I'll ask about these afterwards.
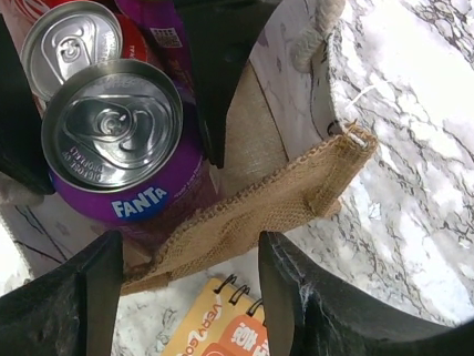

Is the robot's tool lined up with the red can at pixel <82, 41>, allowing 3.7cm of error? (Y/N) N
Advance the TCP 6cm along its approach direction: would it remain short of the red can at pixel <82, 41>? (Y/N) Y
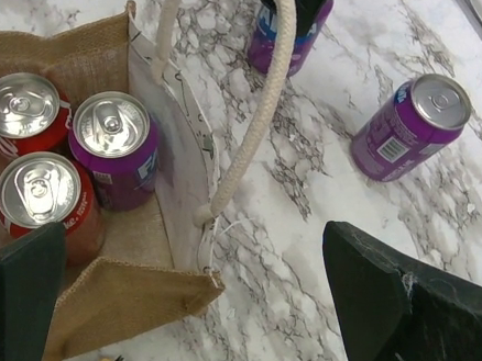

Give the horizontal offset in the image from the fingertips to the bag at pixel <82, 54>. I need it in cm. 8.6cm left
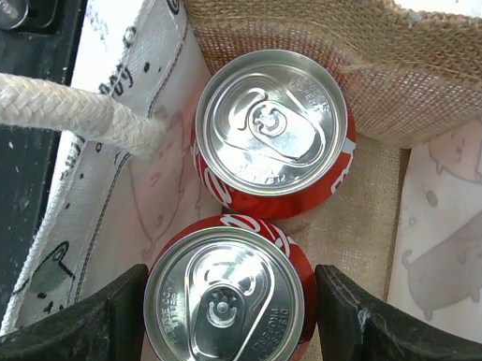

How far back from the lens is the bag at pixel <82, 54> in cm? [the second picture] 31.4cm
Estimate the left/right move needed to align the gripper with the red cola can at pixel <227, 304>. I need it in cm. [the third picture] 0.1cm left
